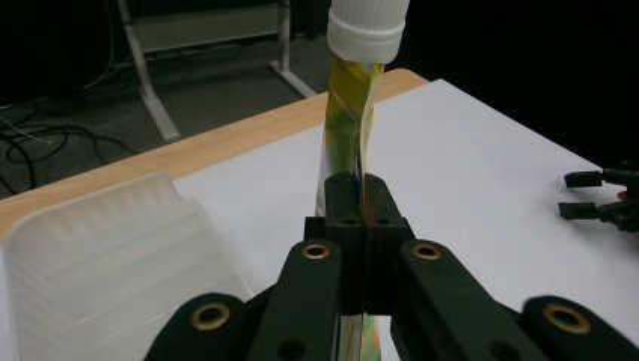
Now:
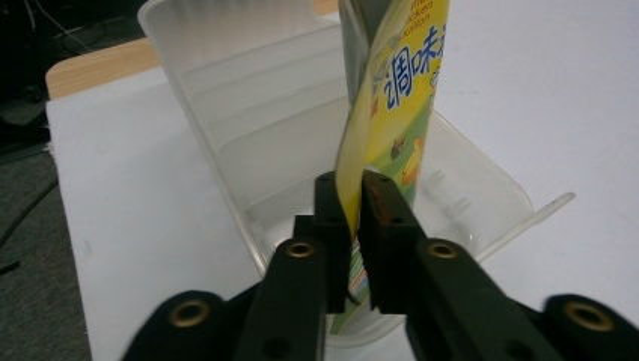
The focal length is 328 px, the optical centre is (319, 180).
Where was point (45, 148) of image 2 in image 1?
out of view
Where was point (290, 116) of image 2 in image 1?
[154, 286]
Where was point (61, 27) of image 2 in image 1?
out of view
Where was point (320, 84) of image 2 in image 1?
[183, 255]
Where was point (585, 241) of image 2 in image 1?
out of view
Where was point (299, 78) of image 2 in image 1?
[164, 251]
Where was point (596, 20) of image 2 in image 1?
[429, 165]
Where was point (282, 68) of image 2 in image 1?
[150, 243]
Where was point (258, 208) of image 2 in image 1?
out of view
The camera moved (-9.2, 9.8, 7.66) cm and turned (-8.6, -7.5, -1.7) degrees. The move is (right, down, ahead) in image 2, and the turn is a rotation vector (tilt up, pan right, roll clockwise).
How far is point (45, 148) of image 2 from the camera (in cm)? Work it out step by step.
In image 1: out of view, so can't triangulate
Depth by eye: about 105.8 cm
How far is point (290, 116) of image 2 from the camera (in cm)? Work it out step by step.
In image 1: (154, 286)
Lens distortion: small
Corrected for the turn = (154, 286) rotated by (8.6, 7.5, 1.7) degrees = (207, 226)
Parallax in y = 226 - 116 = 110 px
Pixels from centre = 226 - 180 = 46 px
Depth = (focal length * move down - pixels from centre * move ahead) / parallax = (328 * 9.8 - 46 * 7.66) / 110 = (3214.4 - 352.36) / 110 = 2862.04 / 110 = 26.0 cm
